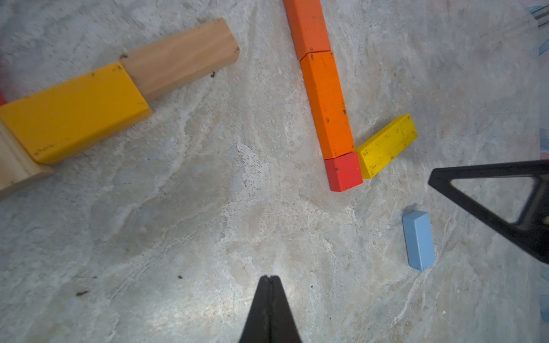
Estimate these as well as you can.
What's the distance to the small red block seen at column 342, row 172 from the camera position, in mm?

approximately 179 mm

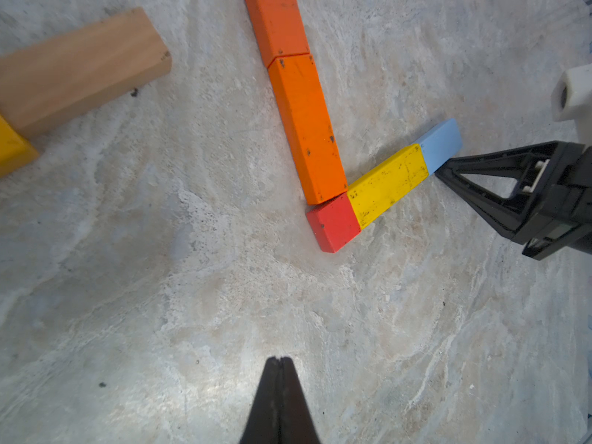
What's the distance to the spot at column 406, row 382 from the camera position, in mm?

approximately 234 mm

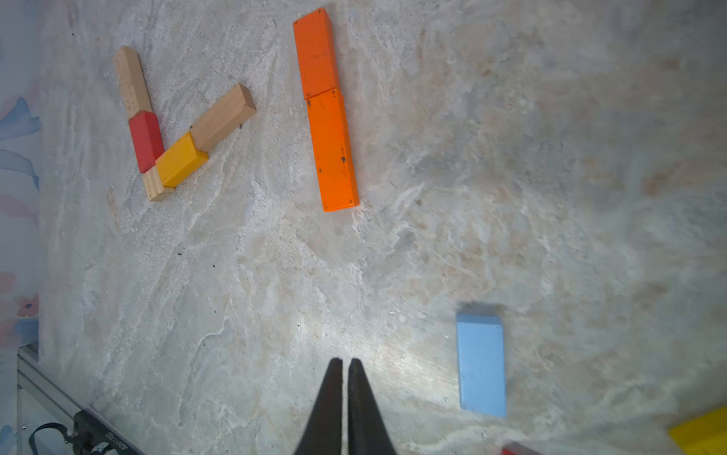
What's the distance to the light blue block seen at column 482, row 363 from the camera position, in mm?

approximately 176 mm

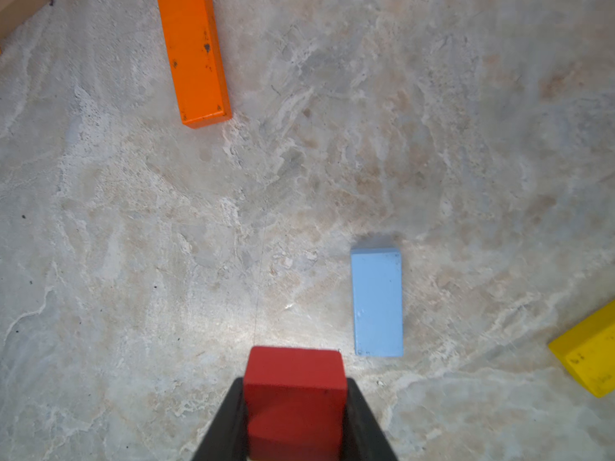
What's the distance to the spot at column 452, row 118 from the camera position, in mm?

approximately 168 mm

